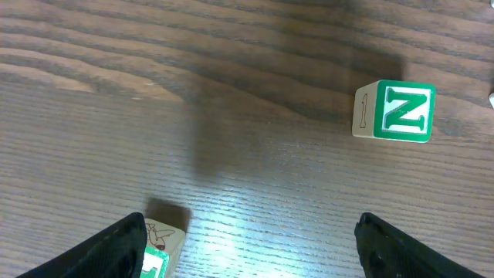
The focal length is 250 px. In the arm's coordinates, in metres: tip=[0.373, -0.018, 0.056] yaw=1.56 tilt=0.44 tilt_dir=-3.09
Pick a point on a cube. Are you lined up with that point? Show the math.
Cube: at (394, 106)
Spot straight below the gripper: (250, 191)
Error right in the image ≈ 0.072 m
Error up in the image ≈ 0.050 m
Image right, in the arm's axes = (cos(yaw), sin(yaw)) = (cos(1.56), sin(1.56)) = (0.011, 1.000)
Image up, in the arm's axes = (-sin(yaw), cos(yaw)) = (-1.000, 0.011)
Move = error right · image right + error up · image up = 0.072 · (0.011, 1.000) + 0.050 · (-1.000, 0.011) = (-0.049, 0.073) m
New position = tip + move = (0.373, -0.018) + (-0.049, 0.073) = (0.324, 0.055) m
Distance to move = √((-0.049)² + 0.073²) = 0.088 m
Lined up (within 0.02 m)? 0.088 ≥ 0.02, so no
